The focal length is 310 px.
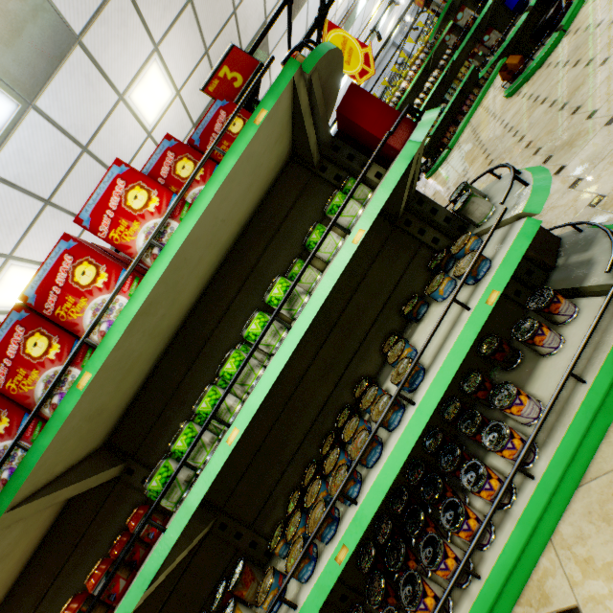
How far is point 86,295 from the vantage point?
48.4 inches

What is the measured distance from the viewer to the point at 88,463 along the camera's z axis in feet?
5.05

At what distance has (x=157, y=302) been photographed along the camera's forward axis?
4.21 ft

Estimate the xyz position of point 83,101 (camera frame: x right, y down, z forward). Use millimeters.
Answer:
(-2803, -2586, 3857)

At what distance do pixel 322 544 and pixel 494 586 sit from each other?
2.27ft

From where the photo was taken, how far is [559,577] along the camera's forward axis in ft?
3.78

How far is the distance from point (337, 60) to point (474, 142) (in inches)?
250

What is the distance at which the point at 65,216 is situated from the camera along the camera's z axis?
459 cm

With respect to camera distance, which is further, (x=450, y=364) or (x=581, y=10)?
(x=581, y=10)

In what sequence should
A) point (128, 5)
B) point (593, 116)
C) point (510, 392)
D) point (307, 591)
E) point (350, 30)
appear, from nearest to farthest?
point (307, 591), point (510, 392), point (593, 116), point (128, 5), point (350, 30)

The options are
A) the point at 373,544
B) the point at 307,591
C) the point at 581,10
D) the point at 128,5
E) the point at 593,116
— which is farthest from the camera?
the point at 581,10

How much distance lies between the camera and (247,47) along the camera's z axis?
20.5 ft

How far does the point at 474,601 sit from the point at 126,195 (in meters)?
2.16

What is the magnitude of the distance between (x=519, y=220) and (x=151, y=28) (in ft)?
17.4

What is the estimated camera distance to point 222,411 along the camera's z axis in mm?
1256

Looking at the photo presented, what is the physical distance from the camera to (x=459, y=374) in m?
1.86

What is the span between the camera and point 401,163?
126 cm

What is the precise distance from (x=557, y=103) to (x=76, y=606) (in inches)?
231

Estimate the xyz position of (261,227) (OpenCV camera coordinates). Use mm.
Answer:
(-265, -471, 1826)

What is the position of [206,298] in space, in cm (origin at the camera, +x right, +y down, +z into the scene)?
(-58, -5, 179)

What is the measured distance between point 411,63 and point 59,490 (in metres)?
12.2

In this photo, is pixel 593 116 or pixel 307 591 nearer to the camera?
pixel 307 591
